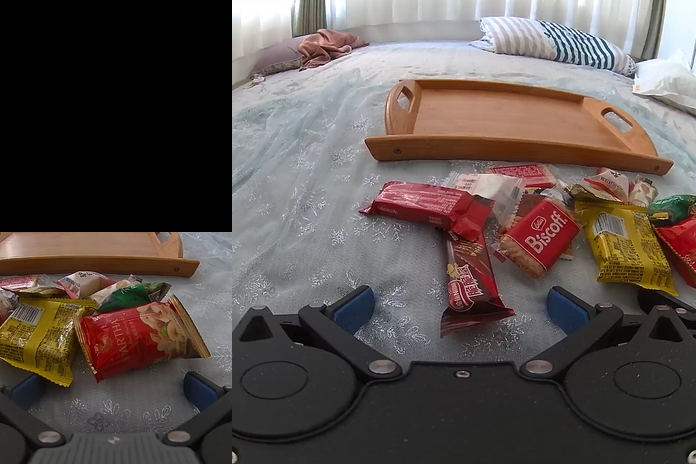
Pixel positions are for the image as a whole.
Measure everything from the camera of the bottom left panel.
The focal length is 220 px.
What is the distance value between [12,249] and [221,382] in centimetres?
37.2

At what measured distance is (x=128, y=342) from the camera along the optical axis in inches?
5.48

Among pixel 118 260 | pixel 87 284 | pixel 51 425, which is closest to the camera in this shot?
pixel 51 425

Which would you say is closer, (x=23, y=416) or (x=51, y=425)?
(x=23, y=416)

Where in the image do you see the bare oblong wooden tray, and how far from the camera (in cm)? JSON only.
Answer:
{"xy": [73, 243], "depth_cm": 34.1}

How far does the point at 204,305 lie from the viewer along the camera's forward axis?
22.1 centimetres

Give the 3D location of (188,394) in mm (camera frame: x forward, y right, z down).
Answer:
(136, 46, 31)

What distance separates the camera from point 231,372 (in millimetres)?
150

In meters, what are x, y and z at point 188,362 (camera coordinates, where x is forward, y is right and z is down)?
(0.164, 0.055, 0.012)

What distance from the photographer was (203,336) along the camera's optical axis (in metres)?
0.18

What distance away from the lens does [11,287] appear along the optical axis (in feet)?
0.74

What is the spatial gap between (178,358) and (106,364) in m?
0.06

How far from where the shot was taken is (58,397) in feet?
0.46

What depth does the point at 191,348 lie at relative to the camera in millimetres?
147

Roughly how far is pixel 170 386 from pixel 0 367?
125mm

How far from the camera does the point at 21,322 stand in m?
0.17

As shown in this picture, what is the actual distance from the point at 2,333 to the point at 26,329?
0.065 ft

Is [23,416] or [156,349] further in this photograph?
[156,349]
